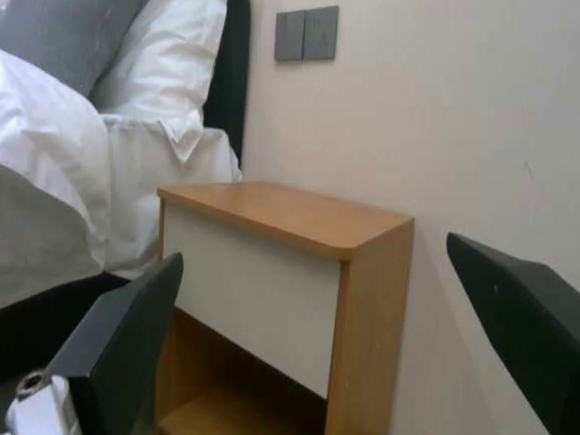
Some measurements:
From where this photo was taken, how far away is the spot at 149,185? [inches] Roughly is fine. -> ~27 in
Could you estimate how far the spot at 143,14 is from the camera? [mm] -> ~769 mm
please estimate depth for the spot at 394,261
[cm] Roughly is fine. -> ~58 cm
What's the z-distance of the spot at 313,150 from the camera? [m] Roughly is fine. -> ~0.81 m
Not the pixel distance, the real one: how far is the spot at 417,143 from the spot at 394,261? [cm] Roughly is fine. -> ~21 cm
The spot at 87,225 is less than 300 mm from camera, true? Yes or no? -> no
